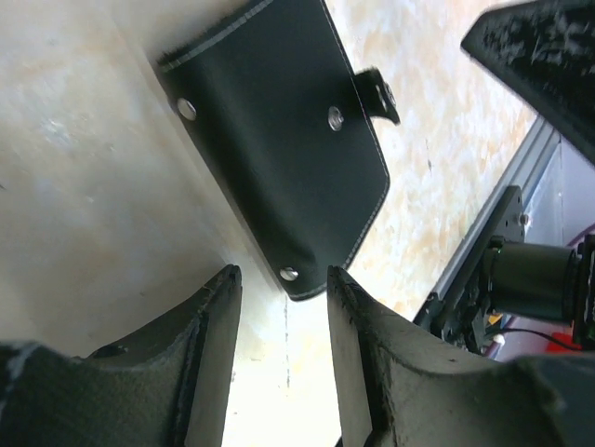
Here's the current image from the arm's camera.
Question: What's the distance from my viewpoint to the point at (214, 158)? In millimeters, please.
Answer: About 132 mm

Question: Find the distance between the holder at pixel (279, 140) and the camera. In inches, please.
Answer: About 5.6 in

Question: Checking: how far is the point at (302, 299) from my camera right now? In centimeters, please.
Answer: About 16.8 cm

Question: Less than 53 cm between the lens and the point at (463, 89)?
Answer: Yes

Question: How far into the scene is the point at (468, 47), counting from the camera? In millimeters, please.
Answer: About 122 mm

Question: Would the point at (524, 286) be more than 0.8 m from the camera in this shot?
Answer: No

